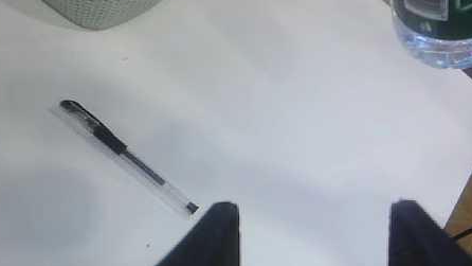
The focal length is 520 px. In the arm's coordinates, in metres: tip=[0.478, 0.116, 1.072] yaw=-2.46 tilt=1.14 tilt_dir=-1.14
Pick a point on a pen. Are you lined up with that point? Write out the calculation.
Pen: at (74, 108)
Spot straight below the gripper: below the picture
Gap right in the picture ≈ -0.069 m
Gap up in the picture ≈ 0.237 m
Picture right, in the arm's axes = (cos(yaw), sin(yaw)) = (cos(-2.46), sin(-2.46)) = (-0.777, -0.630)
Picture up, in the arm's axes = (-sin(yaw), cos(yaw)) = (0.630, -0.777)
Move = gap right * picture right + gap up * picture up = -0.069 * (-0.777, -0.630) + 0.237 * (0.630, -0.777) = (0.203, -0.141) m
New position = tip + move = (0.478, 0.116) + (0.203, -0.141) = (0.681, -0.025) m
Distance to move = sqrt(0.203^2 + (-0.141)^2) = 0.247 m
Lined up (within 0.02 m)? 0.247 >= 0.02, so no
